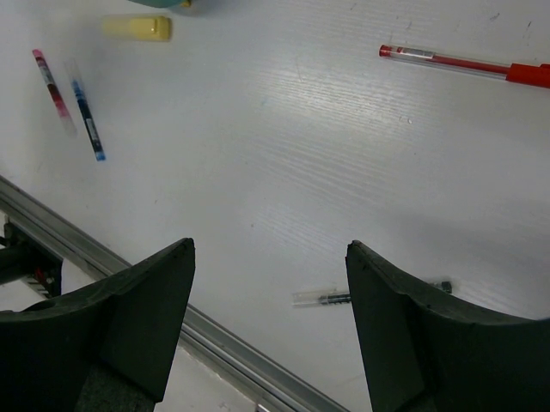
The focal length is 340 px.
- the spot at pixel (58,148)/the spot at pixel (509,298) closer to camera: the spot at pixel (509,298)
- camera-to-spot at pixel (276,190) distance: 0.32 meters
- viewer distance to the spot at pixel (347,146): 0.27 meters
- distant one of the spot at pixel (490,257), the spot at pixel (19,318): the spot at pixel (490,257)
